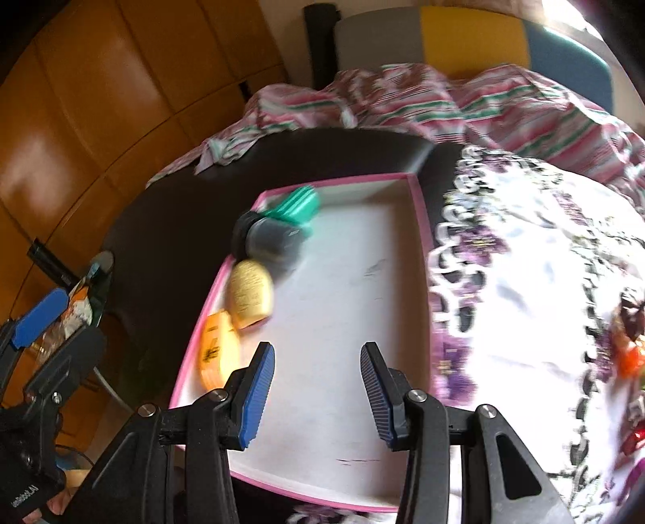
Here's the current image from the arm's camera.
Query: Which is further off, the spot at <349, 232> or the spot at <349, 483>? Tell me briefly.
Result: The spot at <349, 232> lies farther out.
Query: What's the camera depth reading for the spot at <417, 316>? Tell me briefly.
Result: It's about 17.9 cm away.
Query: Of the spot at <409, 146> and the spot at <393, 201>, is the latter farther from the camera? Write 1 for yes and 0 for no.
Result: 0
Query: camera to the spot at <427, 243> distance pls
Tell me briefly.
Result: It's about 18.3 cm away.
